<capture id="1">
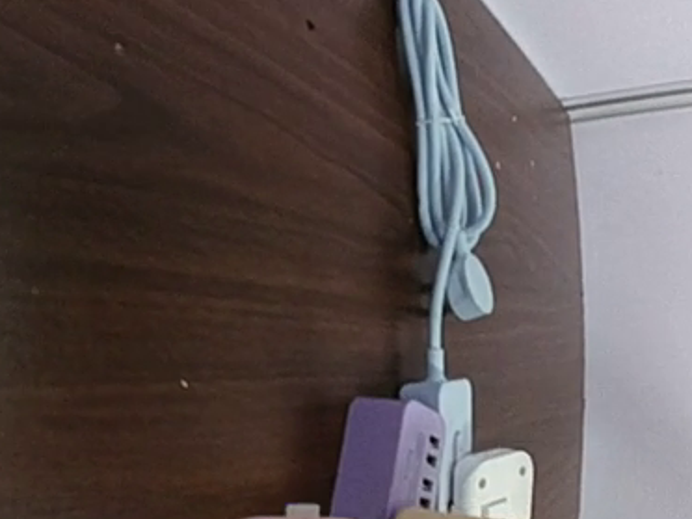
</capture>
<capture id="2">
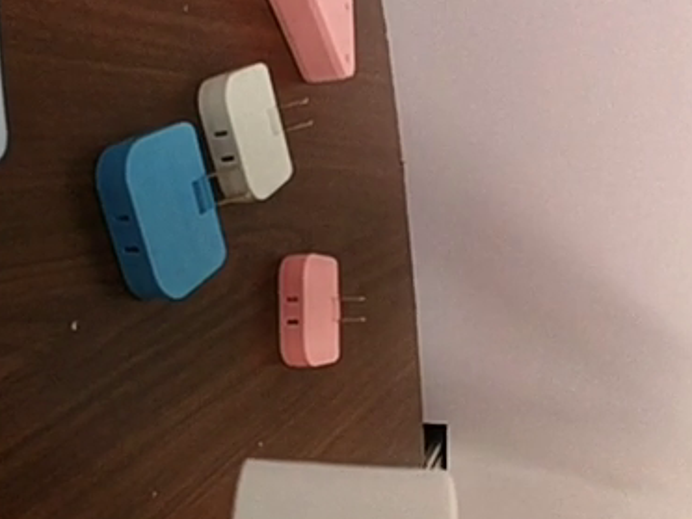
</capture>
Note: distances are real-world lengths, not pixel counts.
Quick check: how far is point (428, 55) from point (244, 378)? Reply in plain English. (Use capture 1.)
Roughly 8.9 in in a straight line.
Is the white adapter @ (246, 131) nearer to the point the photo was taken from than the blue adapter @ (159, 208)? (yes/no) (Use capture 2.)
no
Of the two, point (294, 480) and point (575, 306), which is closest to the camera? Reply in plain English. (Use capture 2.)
Point (294, 480) is nearer the lens.
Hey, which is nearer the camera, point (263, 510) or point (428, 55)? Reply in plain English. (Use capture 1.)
Point (263, 510) is closer.
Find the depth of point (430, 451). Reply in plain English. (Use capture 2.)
Close to 27.1 in.
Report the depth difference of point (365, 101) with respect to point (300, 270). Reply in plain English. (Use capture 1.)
2.4 in behind.
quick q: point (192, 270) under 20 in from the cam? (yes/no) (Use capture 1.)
yes
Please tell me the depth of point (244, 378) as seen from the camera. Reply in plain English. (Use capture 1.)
9.3 in or so.
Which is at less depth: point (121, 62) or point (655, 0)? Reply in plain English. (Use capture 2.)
It looks like point (121, 62) is nearer.
